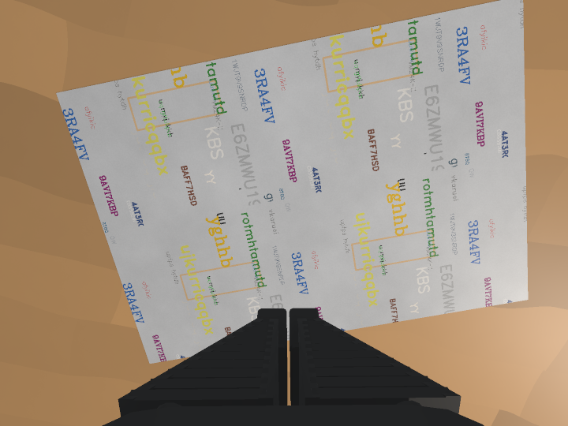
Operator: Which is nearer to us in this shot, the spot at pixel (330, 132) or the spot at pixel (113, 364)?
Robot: spot at pixel (330, 132)
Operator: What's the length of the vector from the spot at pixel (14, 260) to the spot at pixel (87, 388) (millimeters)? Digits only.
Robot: 119
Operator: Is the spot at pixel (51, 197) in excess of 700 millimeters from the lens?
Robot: nope
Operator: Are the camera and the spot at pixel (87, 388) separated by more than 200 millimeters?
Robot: yep
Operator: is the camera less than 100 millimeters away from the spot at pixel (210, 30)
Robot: nope
